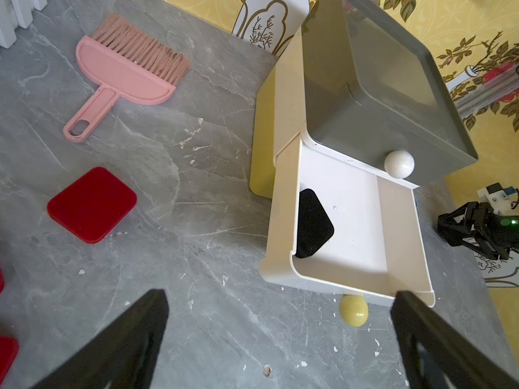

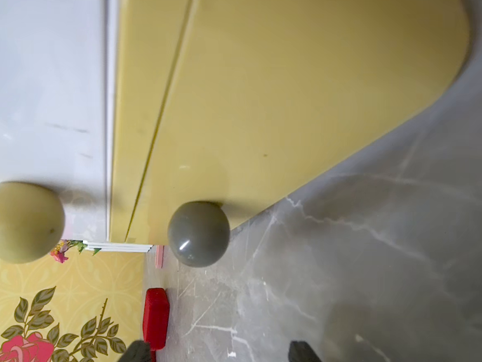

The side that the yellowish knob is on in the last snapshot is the left.
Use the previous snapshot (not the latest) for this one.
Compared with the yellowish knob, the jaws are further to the left in the image.
